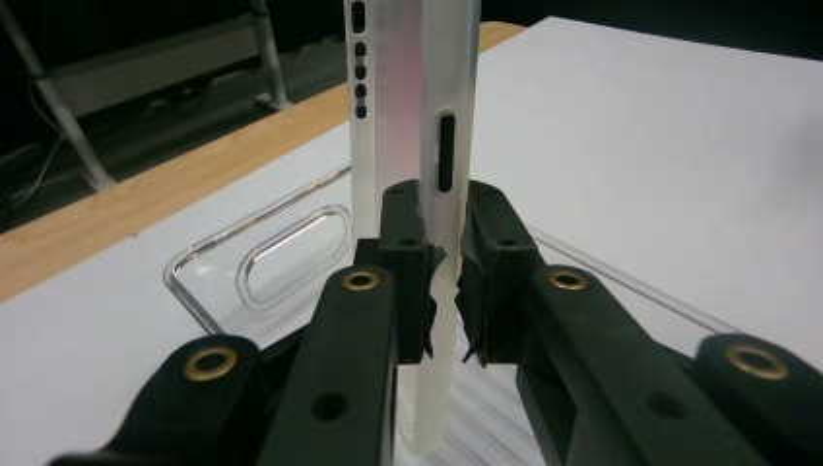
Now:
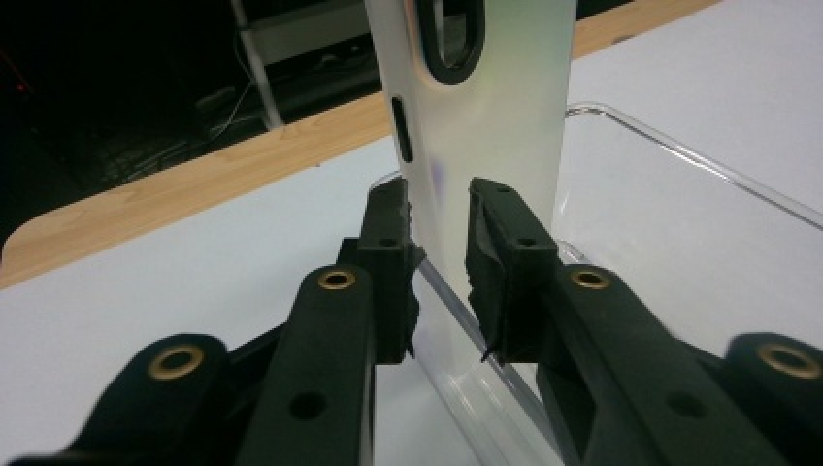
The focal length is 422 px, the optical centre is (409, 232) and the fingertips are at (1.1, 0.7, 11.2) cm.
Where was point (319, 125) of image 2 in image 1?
[136, 188]
